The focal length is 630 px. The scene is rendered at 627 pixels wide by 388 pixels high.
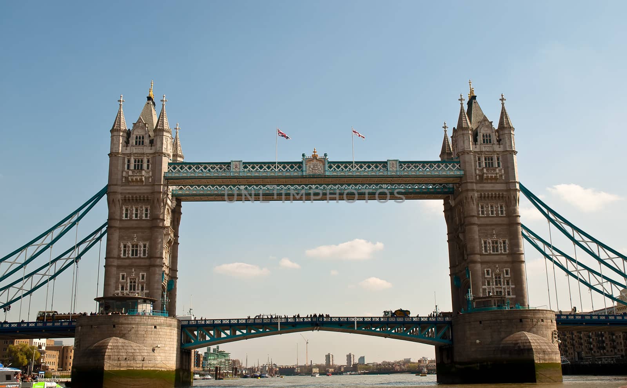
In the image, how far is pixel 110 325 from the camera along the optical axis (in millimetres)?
60062

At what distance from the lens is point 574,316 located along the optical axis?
235ft

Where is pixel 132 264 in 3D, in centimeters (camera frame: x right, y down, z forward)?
(-1969, 769, 6819)

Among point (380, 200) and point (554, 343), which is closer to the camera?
point (554, 343)

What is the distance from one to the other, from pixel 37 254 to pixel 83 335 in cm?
1413

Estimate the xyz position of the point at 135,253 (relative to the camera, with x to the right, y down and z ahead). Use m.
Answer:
(-19.42, 6.53, 68.56)

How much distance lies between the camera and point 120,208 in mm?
69500

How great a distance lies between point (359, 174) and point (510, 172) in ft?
57.4

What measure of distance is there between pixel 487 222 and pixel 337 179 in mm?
17676

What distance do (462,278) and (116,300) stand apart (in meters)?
39.0

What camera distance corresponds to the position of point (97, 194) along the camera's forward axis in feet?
235

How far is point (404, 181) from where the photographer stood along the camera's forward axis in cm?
7281

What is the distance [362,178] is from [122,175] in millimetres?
27044

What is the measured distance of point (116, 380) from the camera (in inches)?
2239

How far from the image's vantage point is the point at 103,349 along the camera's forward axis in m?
57.7

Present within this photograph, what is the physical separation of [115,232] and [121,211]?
2468 mm

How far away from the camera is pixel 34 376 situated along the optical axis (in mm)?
66062

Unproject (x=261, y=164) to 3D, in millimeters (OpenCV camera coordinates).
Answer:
(-5856, -3362, 71312)

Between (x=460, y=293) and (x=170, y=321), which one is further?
(x=460, y=293)

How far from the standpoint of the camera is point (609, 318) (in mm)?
71062
